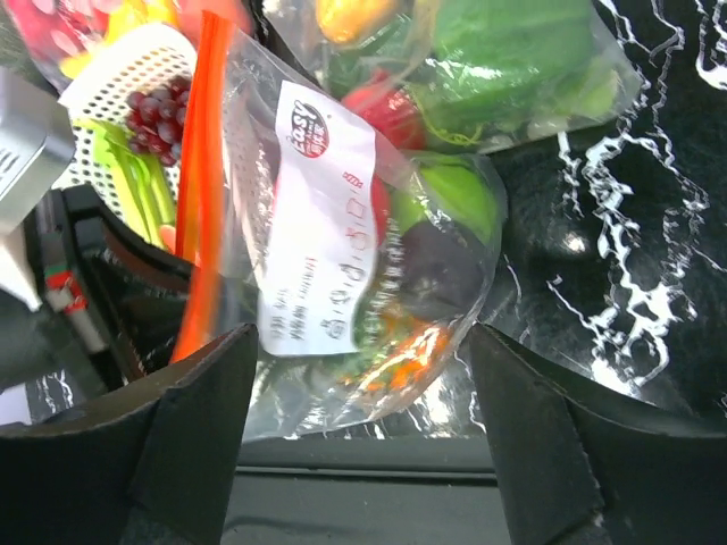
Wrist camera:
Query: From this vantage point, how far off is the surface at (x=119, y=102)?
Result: Roughly 468 mm.
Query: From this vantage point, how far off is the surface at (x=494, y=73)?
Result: Roughly 255 mm.
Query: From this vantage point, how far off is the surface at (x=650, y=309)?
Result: Roughly 314 mm.
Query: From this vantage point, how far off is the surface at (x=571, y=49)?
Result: Roughly 246 mm.
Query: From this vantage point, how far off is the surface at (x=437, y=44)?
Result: Roughly 262 mm.
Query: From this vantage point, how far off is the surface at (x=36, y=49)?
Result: Roughly 481 mm.
